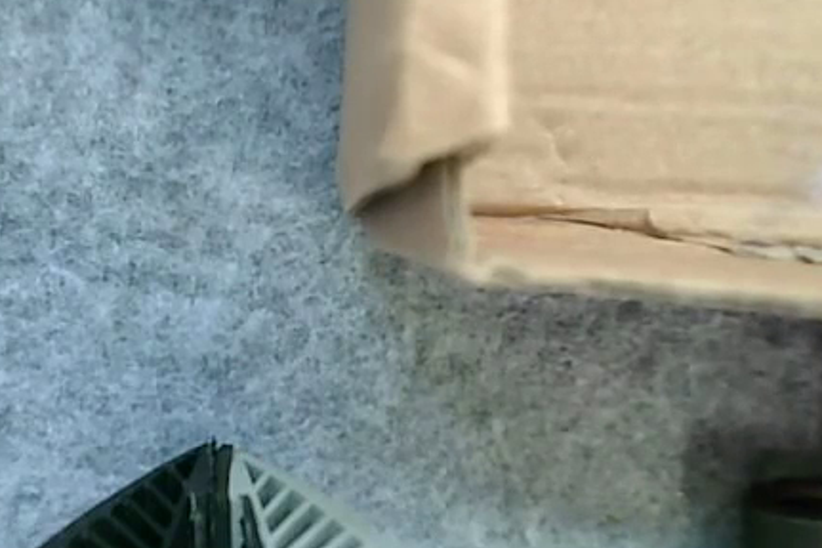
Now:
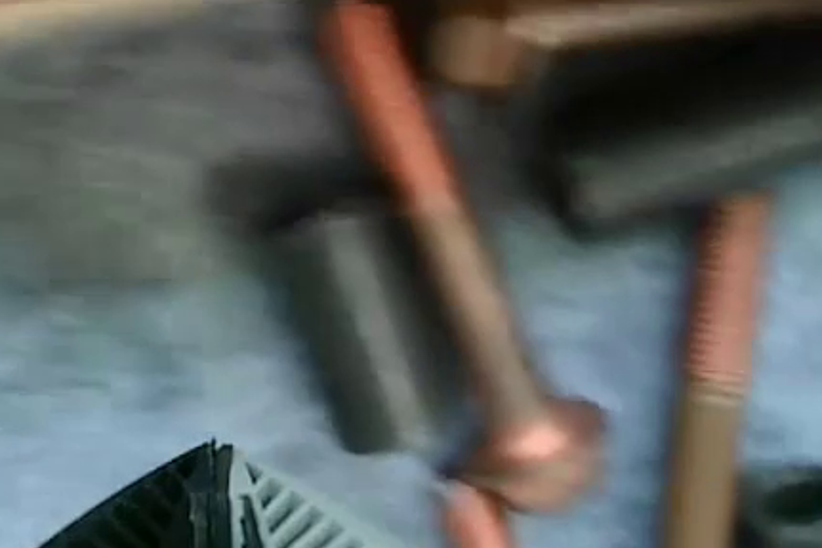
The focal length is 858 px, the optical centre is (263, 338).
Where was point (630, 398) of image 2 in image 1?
out of view
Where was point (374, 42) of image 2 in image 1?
out of view
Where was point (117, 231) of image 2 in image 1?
[593, 461]
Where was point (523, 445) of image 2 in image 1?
out of view
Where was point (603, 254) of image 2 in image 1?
out of view
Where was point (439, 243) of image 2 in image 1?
out of view
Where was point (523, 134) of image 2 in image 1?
out of view
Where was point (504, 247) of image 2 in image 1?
out of view
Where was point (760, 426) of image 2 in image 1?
out of view
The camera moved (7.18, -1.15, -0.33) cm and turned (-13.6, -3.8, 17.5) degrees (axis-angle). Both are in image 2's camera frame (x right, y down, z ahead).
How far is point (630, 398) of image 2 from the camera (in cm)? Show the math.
Same point in image 1: out of view, so can't triangulate
Estimated depth ≈ 12.4 cm
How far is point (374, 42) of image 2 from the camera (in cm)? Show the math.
Same point in image 1: out of view, so can't triangulate
Estimated depth ≈ 10.2 cm
